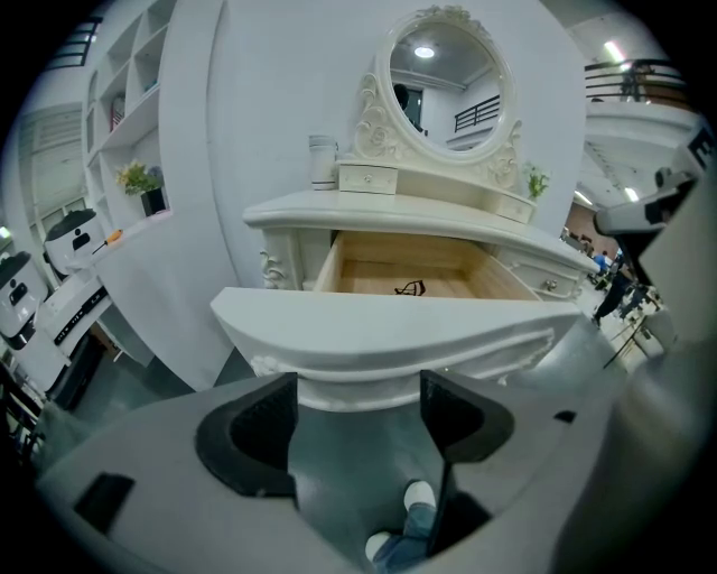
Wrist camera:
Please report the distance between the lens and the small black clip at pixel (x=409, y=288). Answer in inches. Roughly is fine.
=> Roughly 12 inches.
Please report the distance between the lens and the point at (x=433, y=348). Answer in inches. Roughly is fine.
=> Roughly 3 inches.
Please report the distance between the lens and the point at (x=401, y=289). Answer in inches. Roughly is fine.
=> Roughly 12 inches.
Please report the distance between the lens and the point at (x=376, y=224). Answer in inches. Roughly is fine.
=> Roughly 9 inches.
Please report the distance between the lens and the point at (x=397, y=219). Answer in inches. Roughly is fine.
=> Roughly 9 inches.
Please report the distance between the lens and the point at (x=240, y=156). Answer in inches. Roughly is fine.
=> Roughly 19 inches.
